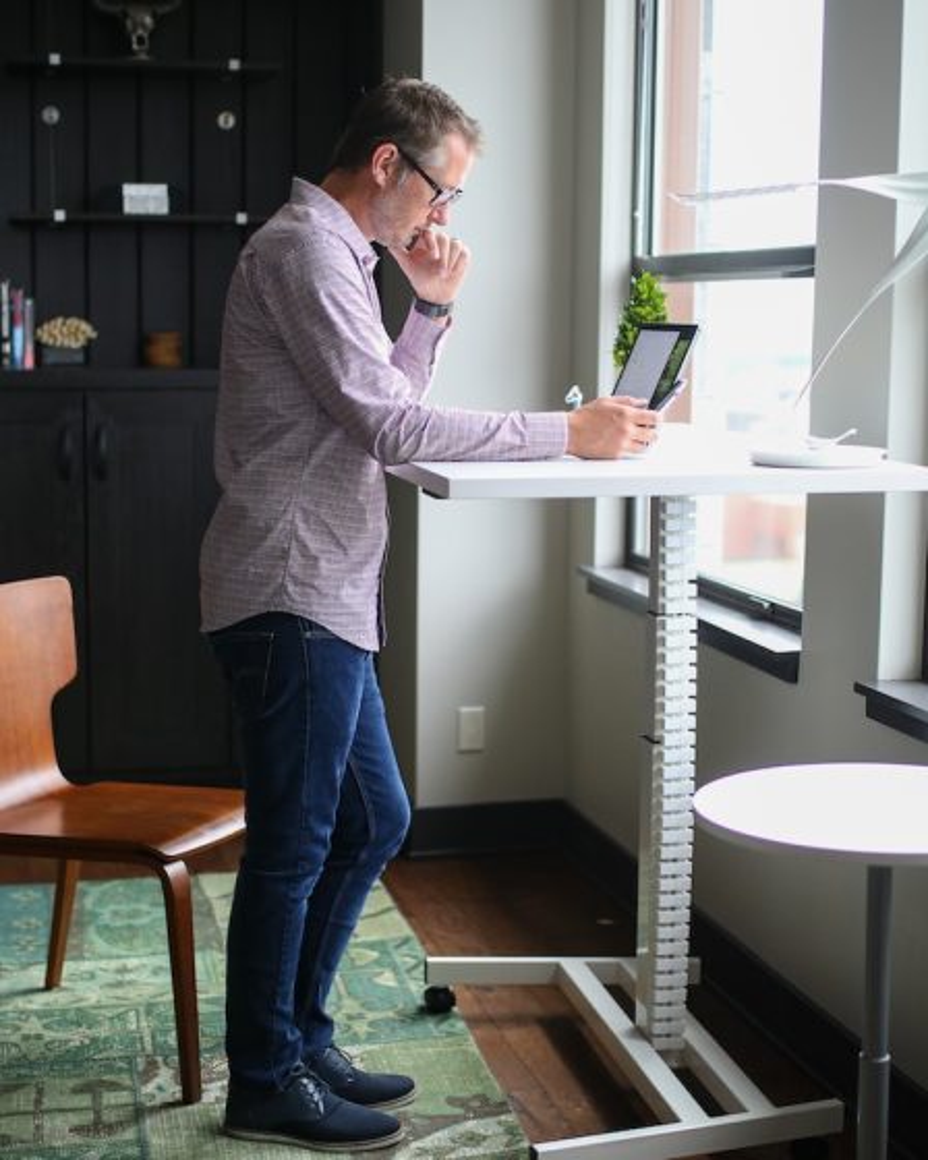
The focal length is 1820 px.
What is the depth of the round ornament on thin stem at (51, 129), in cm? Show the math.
Edge pixels: (50, 104), (50, 215)
True size ≈ 29.0 cm
Size in the image = 215 - 104 = 111 px
Depth = focal length × true size / size in the image = 1820 × 29.0 / 111 = 475.5 cm
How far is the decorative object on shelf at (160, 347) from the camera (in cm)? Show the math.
Edge pixels: (143, 349), (183, 349)
True size ≈ 10.4 cm
Size in the image = 183 - 143 = 40 px
Depth = focal length × true size / size in the image = 1820 × 10.4 / 40 = 473.2 cm
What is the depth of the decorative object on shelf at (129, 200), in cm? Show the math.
Edge pixels: (94, 199), (174, 199)
True size ≈ 20.8 cm
Size in the image = 174 - 94 = 80 px
Depth = focal length × true size / size in the image = 1820 × 20.8 / 80 = 473.2 cm
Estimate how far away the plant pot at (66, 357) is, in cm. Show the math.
Edge pixels: (40, 355), (86, 358)
True size ≈ 12.0 cm
Size in the image = √((86 - 40)² + (358 - 355)²) = 46 px
Depth = focal length × true size / size in the image = 1820 × 12.0 / 46 = 474.8 cm
